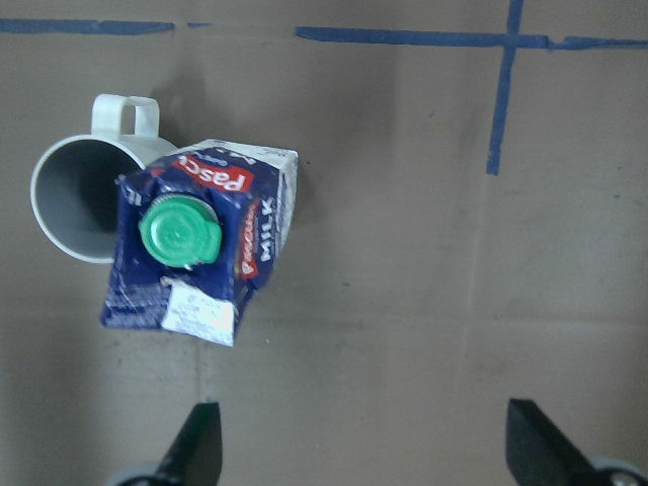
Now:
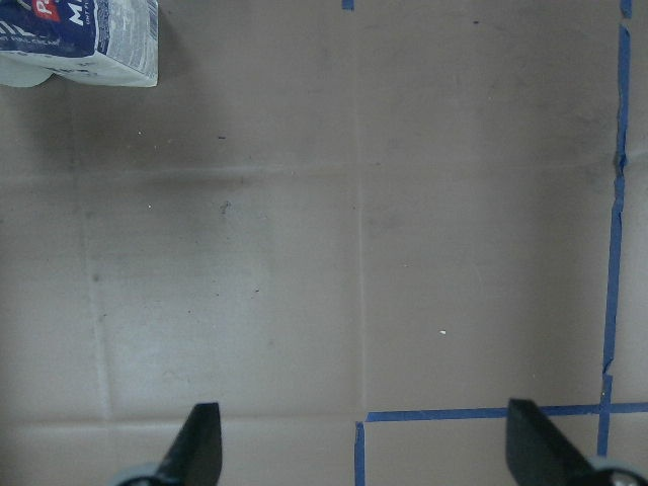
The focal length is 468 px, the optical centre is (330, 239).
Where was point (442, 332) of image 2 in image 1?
hidden
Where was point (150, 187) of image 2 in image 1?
[270, 324]
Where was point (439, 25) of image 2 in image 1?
[576, 198]
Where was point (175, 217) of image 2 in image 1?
[292, 352]
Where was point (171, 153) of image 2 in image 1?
[295, 295]
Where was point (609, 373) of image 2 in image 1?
out of view
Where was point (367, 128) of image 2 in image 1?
[489, 286]
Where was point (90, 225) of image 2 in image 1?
[208, 353]
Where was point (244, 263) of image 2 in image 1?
[353, 396]
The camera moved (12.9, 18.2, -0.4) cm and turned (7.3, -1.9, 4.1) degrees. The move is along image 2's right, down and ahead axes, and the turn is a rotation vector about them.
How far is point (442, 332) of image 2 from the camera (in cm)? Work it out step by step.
In image 1: hidden, so can't triangulate
Depth by eye ≈ 43.9 cm
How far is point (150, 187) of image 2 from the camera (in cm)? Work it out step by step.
In image 1: (270, 324)
Lens distortion: small
With the camera's turn undone = (270, 324) rotated by (-7.3, 1.9, -4.1) degrees = (293, 391)
Parallax in y = 391 − 187 = 204 px
Pixels from centre = 391 − 239 = 152 px
Depth = (focal length × move down − pixels from centre × move ahead) / parallax = (468 × 18.2 − 152 × (-0.4)) / 204 = (8517.6 − (-60.8)) / 204 = 8578.4 / 204 = 42.1 cm
